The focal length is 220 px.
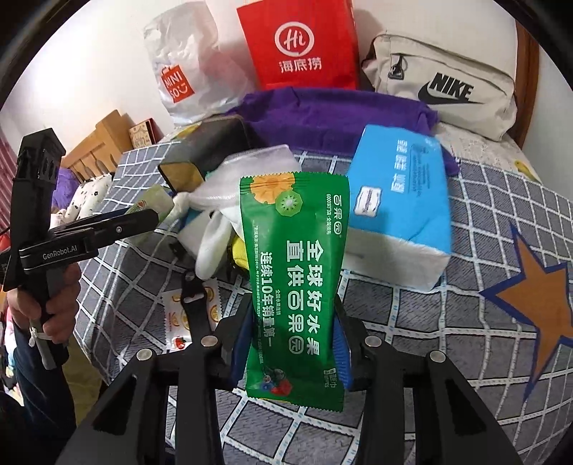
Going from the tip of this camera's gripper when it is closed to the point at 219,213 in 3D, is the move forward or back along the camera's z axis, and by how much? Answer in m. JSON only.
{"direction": "forward", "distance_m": 0.038}

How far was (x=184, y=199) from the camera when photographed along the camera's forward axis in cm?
24.6

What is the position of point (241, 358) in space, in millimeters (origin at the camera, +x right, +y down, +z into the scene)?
(-19, 44, 75)

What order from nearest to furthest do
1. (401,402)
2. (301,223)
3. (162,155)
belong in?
(401,402)
(301,223)
(162,155)

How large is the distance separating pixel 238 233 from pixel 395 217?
0.367 ft

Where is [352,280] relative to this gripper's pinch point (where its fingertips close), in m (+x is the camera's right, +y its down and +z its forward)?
(0.048, -0.007, 0.040)

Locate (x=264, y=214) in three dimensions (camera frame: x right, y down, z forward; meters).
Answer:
(-0.012, -0.013, 0.098)

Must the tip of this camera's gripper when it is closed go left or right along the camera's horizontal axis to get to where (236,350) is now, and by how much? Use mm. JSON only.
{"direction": "left", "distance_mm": 21}

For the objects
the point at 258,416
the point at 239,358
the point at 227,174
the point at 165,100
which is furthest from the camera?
the point at 165,100

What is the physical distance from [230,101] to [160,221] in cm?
41.1

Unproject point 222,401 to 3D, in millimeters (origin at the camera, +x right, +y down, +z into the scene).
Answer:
(-52, 119, 128)

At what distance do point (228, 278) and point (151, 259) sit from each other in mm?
115

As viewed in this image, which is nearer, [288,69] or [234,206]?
[234,206]

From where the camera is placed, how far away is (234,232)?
0.556 ft

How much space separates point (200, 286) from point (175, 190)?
0.171m

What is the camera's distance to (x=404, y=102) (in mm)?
314

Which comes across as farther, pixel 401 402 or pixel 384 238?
pixel 384 238

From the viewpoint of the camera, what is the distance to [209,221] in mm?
183

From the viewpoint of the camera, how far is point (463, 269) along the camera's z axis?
151mm

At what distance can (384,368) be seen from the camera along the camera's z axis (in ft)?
0.200

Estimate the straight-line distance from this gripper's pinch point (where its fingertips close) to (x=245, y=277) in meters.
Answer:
0.067

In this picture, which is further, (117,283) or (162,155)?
(162,155)

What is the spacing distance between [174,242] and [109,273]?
4.83 inches

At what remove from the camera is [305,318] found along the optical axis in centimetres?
9.9

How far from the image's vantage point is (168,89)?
1.258 ft

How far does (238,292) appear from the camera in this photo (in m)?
0.181

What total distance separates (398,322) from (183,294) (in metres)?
0.185
